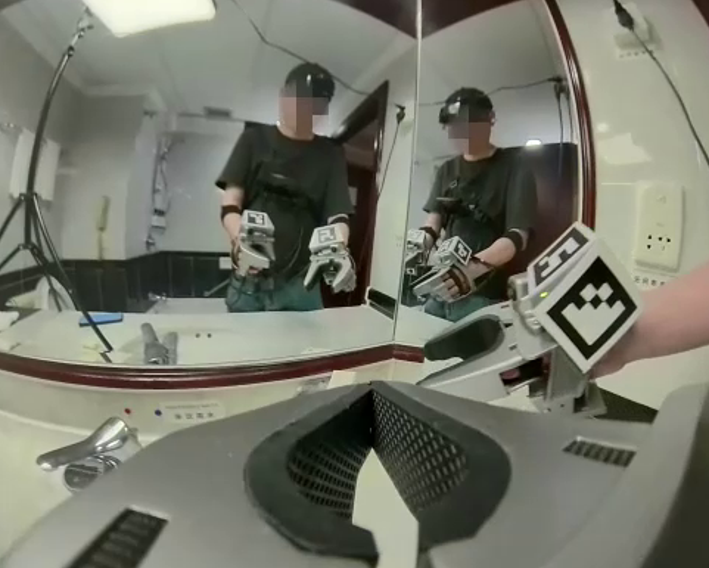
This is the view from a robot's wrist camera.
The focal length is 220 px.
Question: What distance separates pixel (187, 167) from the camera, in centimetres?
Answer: 169.2 centimetres.

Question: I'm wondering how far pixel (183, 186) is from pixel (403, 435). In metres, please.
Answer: 2.531 metres.

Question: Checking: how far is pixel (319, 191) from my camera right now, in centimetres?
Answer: 85.5 centimetres.

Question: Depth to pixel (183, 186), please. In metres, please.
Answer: 1.727 metres.

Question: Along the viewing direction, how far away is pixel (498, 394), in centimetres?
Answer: 14.5 centimetres.

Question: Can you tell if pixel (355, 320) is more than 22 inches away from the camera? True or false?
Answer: True.

